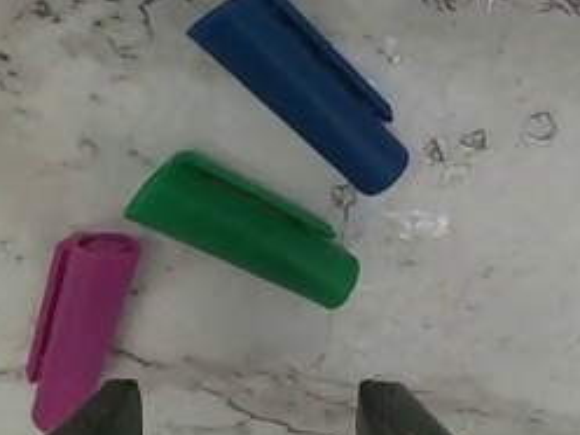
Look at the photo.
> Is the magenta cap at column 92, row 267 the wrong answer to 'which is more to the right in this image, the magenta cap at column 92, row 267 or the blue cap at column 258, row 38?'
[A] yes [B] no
A
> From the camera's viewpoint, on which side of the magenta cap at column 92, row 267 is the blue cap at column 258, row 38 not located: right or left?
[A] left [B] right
A
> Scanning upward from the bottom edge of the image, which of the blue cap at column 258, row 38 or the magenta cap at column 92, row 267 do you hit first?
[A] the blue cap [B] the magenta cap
B
